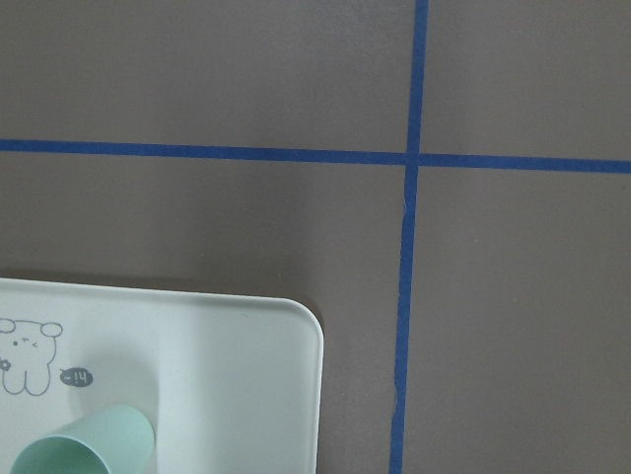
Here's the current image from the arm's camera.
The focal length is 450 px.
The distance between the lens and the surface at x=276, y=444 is 367 mm.
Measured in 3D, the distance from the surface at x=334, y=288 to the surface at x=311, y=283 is 19 mm.
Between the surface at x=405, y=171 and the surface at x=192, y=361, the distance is 230 mm.
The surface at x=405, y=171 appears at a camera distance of 360 mm.
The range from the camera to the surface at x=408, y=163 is 359 mm.
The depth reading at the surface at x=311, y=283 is 367 mm.
